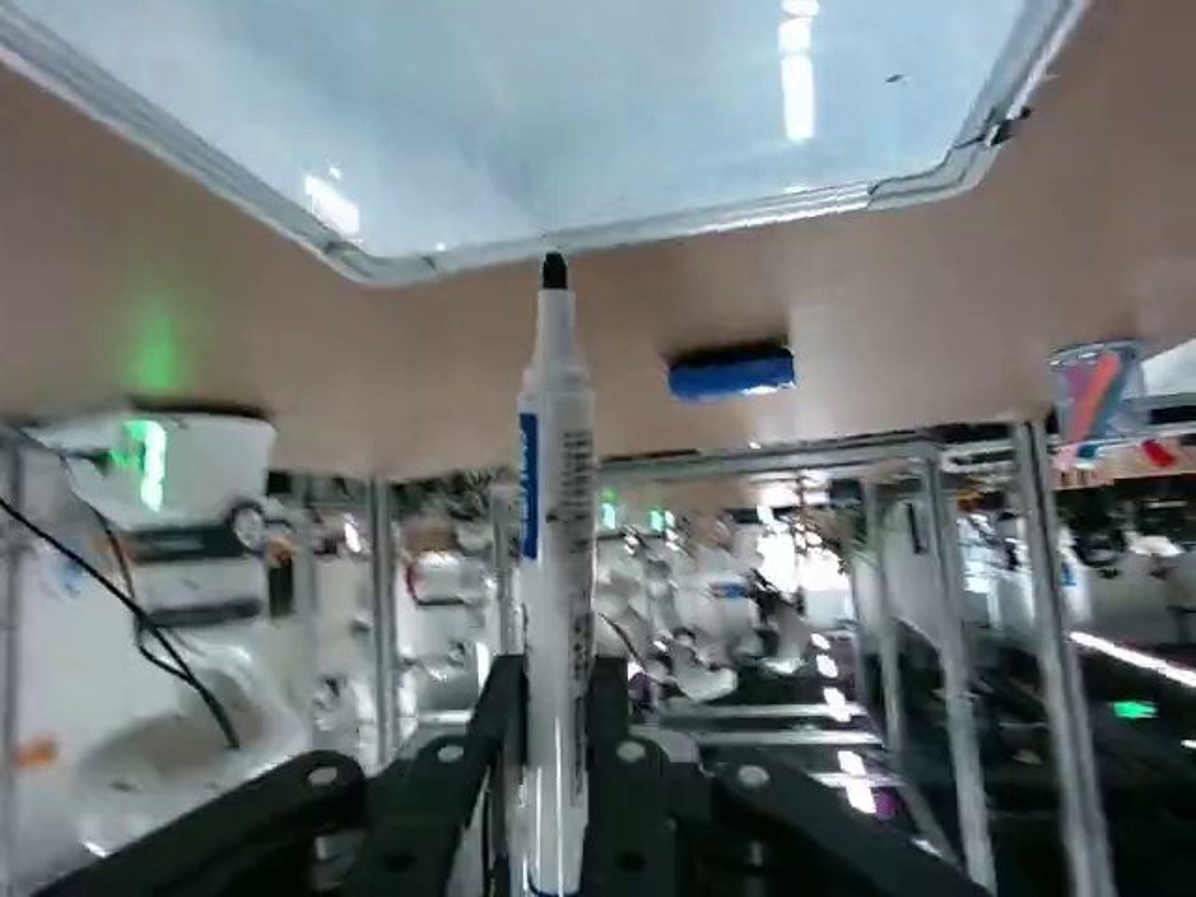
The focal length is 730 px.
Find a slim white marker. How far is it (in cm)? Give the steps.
Pixel: (557, 561)
Edge pixels: (522, 575), (593, 575)
Apparent span = 593 - 522 = 71 px
Physical span: about 1.4 cm
Distance from the camera = focal length * physical span / apparent span = 730 * 1.4 / 71 = 14.4 cm
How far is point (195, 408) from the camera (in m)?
0.68
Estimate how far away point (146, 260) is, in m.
0.35
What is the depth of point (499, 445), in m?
1.06
